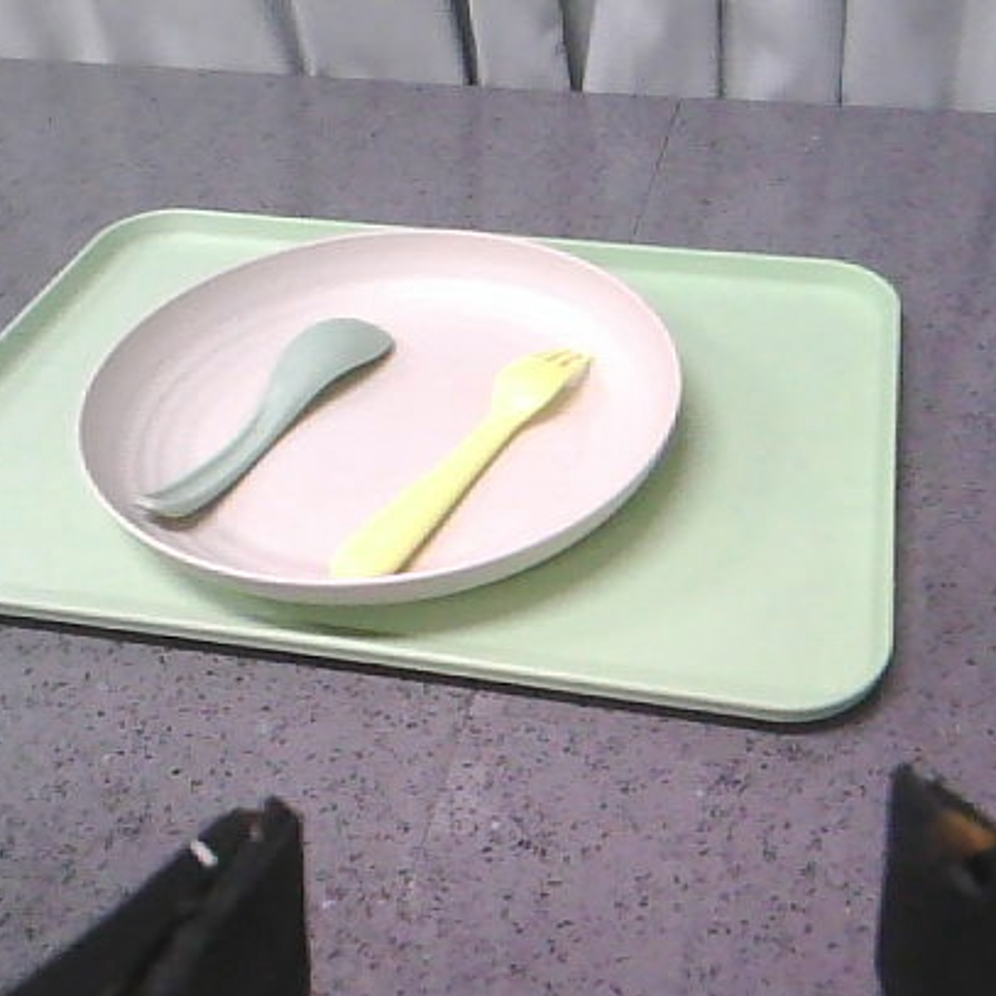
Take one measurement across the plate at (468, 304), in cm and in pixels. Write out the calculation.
True size ~ 22.0 cm
Edge pixels: (79, 417), (676, 417)
Size in the image = 676 - 79 = 597 px
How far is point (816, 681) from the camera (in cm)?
38.1
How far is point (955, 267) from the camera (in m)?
0.566
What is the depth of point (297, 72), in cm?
76.4
